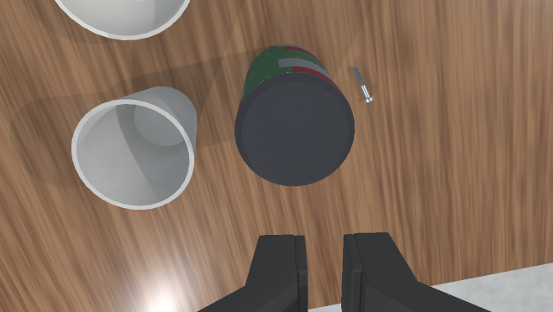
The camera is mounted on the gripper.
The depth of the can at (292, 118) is 22 centimetres.
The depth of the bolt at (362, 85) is 33 centimetres.
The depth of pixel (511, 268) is 41 centimetres.
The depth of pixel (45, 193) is 37 centimetres.
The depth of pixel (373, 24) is 32 centimetres.
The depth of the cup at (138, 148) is 33 centimetres.
